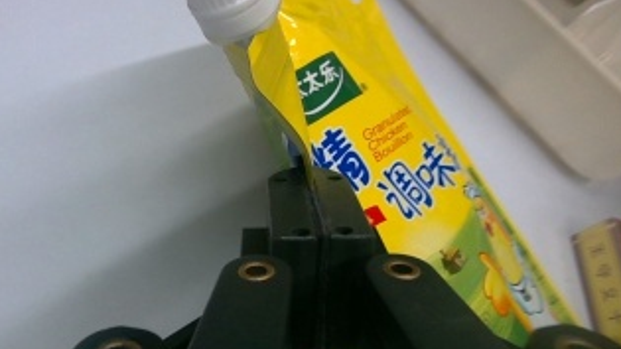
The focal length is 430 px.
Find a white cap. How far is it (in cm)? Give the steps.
Position in the image: (233, 12)
Opposite edges: (194, 16), (275, 16)
Apparent span = 275 - 194 = 81 px
Physical span ≈ 2.0 cm
Distance from the camera = focal length × physical span / apparent span = 430 × 2.0 / 81 = 10.6 cm
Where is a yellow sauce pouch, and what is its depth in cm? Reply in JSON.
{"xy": [332, 83], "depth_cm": 13.7}
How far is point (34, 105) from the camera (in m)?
0.148
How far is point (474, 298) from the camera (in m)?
0.125
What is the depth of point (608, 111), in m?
0.215
